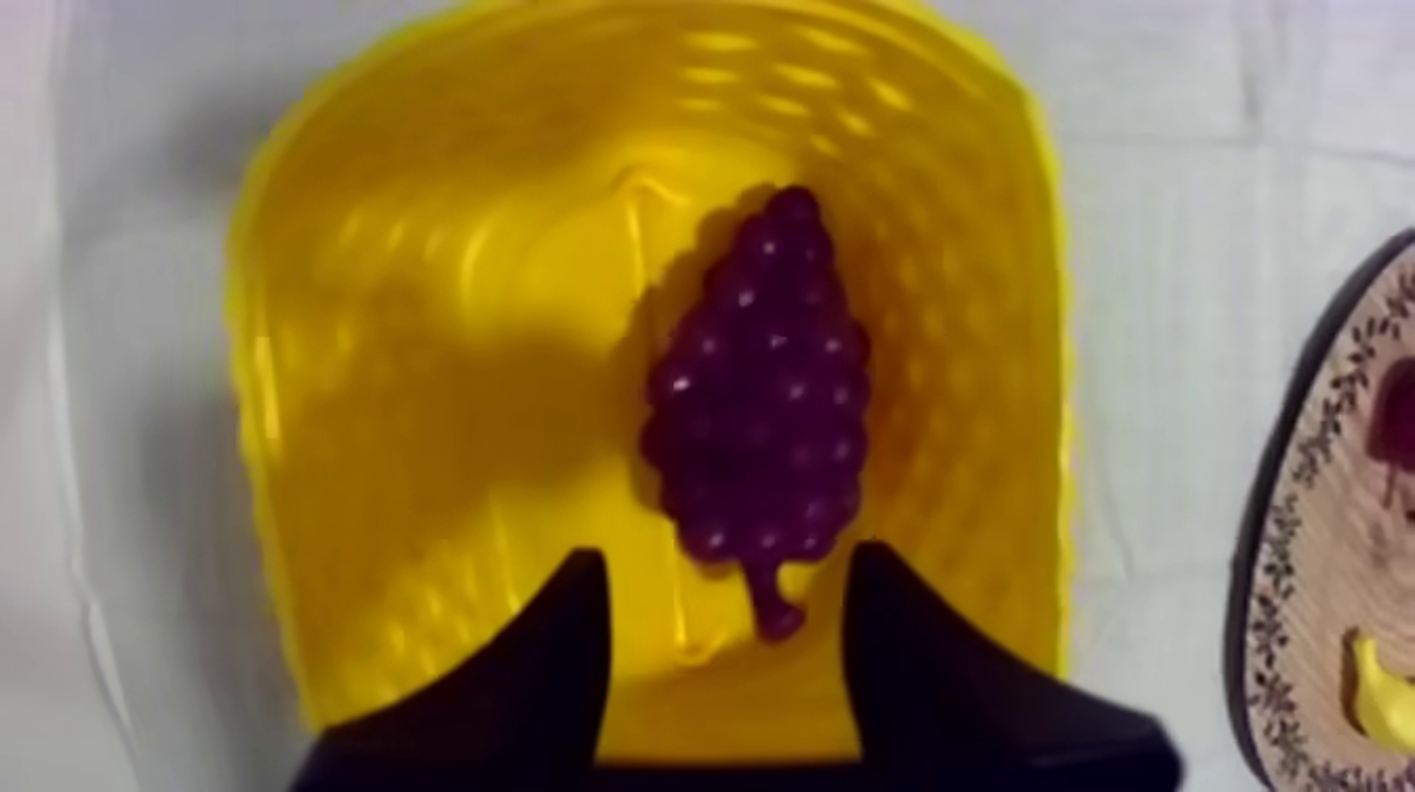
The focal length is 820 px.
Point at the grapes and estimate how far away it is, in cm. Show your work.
Pixel: (765, 388)
Endpoints: (740, 566), (782, 189)
Size in pixels = √((782 - 740)² + (566 - 189)²) = 379 px
Real size ≈ 12.1 cm
Distance = focal length · real size / size in pixels = 820 · 12.1 / 379 = 26.2 cm
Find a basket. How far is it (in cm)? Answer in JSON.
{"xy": [401, 338], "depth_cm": 24.7}
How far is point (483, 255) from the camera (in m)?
0.273
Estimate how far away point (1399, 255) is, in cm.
25.8
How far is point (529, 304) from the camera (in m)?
0.278
